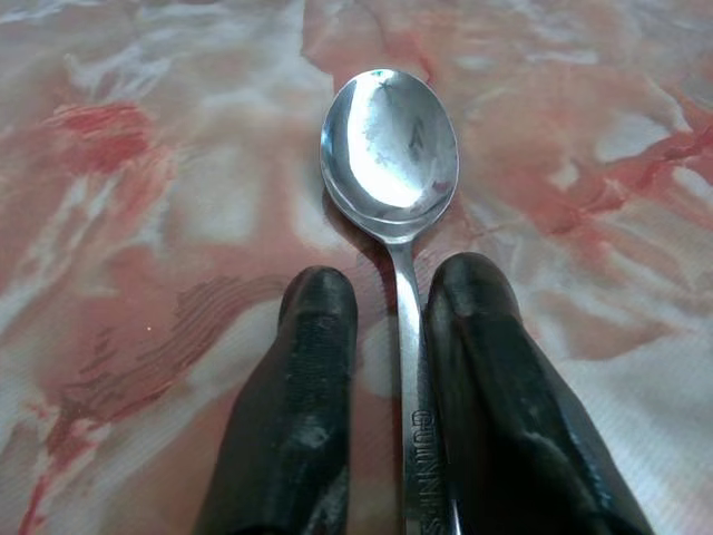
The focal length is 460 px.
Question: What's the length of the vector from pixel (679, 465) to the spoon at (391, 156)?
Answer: about 100 mm

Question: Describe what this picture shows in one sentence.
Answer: A shiny metal spoon lies on a red and white patterned surface, with two black gripper fingers on either side of its handle.

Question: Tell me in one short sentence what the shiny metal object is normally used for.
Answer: It is normally used for eating or stirring food and drinks.

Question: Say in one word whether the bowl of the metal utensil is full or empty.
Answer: Empty

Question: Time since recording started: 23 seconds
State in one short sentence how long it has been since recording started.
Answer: It has been 23 seconds since recording started.

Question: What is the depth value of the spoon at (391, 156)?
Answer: about 129 mm

